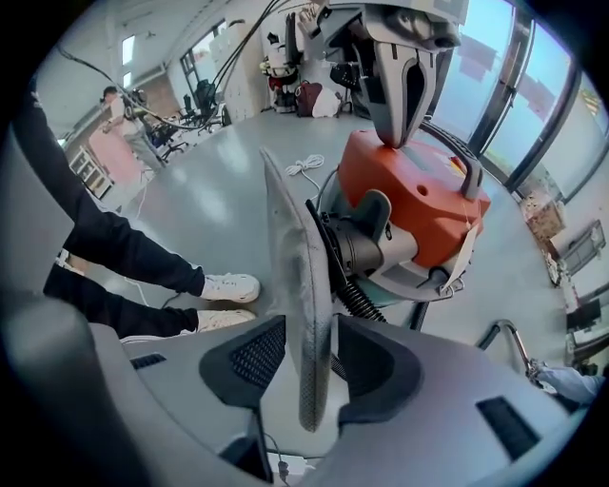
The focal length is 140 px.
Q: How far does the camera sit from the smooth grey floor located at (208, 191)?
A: It's roughly 77.6 centimetres from the lens.
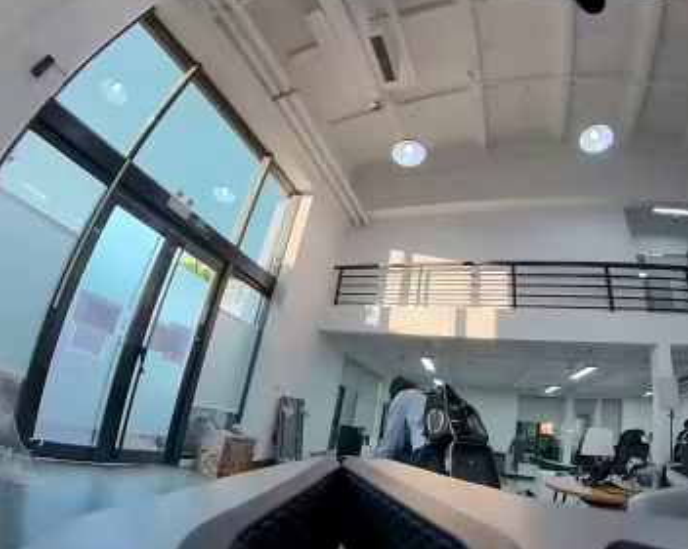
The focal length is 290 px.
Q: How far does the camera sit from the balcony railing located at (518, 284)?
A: It's roughly 450.6 centimetres from the lens.
